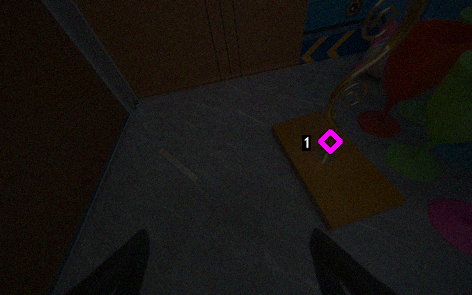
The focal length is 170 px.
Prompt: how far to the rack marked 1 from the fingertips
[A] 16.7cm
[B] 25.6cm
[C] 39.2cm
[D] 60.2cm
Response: [B]

